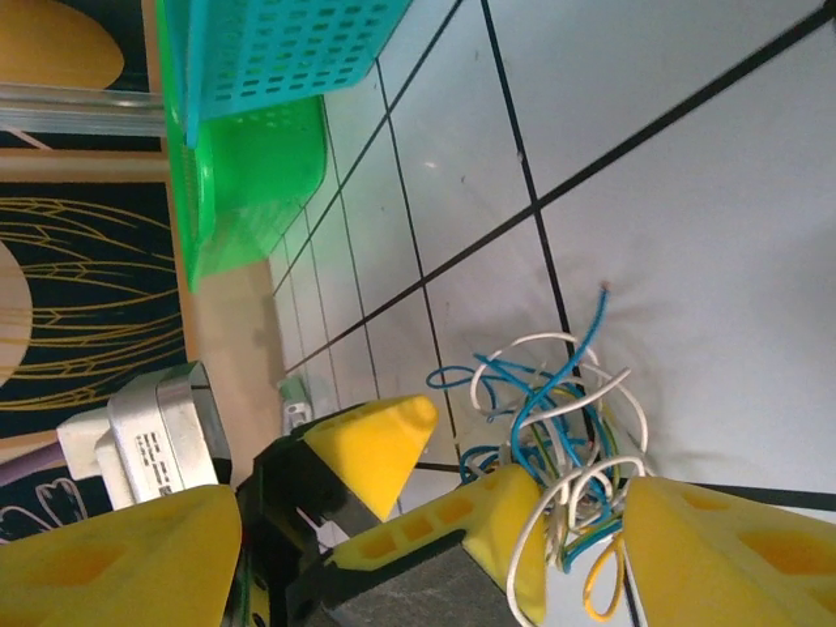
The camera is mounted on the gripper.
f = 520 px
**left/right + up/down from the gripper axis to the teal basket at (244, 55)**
In the end effector's frame, pointing the fingers straight at the teal basket at (244, 55) calls for a shift of 82 mm to the left and 76 mm up.

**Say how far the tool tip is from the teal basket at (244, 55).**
Around 226 mm to the teal basket at (244, 55).

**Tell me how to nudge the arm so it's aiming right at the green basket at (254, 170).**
Just 118 mm to the left and 5 mm up.

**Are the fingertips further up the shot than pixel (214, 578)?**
Yes.

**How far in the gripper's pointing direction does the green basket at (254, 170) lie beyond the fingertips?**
Close to 300 mm.

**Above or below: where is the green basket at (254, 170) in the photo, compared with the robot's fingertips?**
In the photo, the green basket at (254, 170) is above the robot's fingertips.

